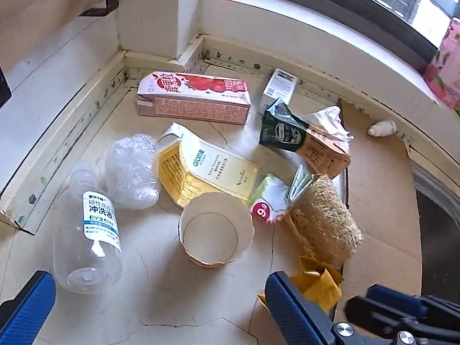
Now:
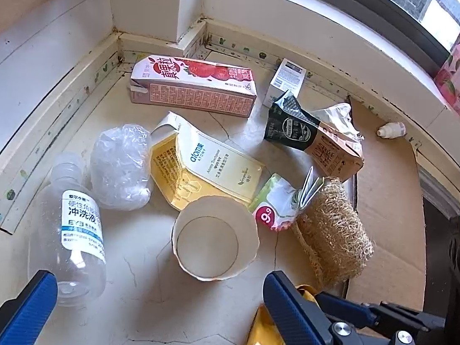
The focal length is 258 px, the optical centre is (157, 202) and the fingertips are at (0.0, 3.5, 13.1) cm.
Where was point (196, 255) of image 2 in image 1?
[201, 245]
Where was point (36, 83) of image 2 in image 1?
[53, 99]
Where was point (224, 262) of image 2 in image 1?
[226, 251]
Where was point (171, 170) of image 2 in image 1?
[176, 173]
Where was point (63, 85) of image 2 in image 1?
[76, 101]
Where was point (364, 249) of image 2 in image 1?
[353, 236]
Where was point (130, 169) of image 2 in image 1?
[141, 172]
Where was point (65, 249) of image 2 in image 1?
[88, 239]
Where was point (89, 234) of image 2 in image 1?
[107, 227]
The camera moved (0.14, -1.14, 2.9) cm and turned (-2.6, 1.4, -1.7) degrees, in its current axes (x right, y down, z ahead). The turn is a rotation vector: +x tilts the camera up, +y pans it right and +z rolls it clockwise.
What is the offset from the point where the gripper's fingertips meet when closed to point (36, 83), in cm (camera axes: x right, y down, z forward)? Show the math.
Match in image 1: (53, 99)
Lens distortion: too large to triangulate
Depth by eye ≈ 20.6 cm
Right of the camera ≈ -11.4 cm
Down from the camera ≈ -11.2 cm
From the fingertips = (right, down, depth) - fingertips = (-11.4, -11.2, 20.6) - (0.0, 3.5, 13.1) = (-11.4, -14.7, 7.5) cm
Between the fingers? no
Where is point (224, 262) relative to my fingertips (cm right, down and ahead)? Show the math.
Match in image 1: (226, 251)
Lens distortion: small
Without the rotation = (226, 251) rotated by (2.6, -1.4, 1.7) degrees = (217, 241)
Parallax in y = 241 - 262 = -21 px
Pixels from centre = 241 - 202 = 39 px
Depth = (focal length × move down - pixels from centre × move ahead) / parallax = (258 × (-1.14) - 39 × 2.9) / (-21) = (-294.12 - 113.1) / (-21) = -407.22 / (-21) = 19.4 cm
Right of the camera ≈ 5.3 cm
Down from the camera ≈ 4.7 cm
From the fingertips = (right, down, depth) - fingertips = (5.3, 4.7, 19.4) - (0.0, 3.5, 13.1) = (5.3, 1.2, 6.3) cm
Between the fingers? no
